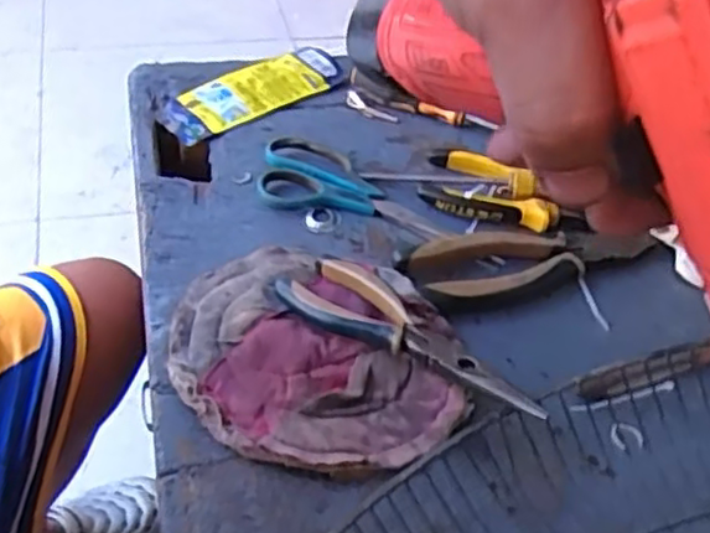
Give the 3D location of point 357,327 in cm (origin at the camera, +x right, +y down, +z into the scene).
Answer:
(0.1, 3.8, 51.2)

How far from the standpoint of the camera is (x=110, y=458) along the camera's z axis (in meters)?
1.27

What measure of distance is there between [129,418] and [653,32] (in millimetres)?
1236

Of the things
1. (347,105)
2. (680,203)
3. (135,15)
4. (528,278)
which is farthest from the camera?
(135,15)

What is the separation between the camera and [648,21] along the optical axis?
159mm

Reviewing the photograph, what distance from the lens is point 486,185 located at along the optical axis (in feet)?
2.15

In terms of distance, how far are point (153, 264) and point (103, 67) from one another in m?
1.45

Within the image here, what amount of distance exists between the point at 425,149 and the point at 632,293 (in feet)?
0.68

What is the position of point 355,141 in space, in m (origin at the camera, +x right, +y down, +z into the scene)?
(0.000, -0.106, 0.701)

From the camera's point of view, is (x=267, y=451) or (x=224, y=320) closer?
(x=267, y=451)

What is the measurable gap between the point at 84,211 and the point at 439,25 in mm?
1437

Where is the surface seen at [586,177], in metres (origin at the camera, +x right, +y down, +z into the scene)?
(0.057, -0.022, 0.207)

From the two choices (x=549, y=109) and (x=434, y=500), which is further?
(x=434, y=500)

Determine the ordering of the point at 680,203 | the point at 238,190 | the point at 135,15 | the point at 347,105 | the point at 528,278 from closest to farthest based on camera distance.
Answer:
the point at 680,203
the point at 528,278
the point at 238,190
the point at 347,105
the point at 135,15

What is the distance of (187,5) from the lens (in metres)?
2.21

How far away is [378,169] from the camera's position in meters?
0.68

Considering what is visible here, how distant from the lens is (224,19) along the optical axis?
2204 mm

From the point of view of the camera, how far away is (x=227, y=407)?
0.49 m

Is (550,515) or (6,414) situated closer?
(550,515)

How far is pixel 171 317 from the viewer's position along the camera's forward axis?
1.753 ft

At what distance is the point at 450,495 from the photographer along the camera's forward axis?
461 millimetres

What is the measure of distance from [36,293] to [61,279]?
2.8cm

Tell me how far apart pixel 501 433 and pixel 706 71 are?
355 millimetres
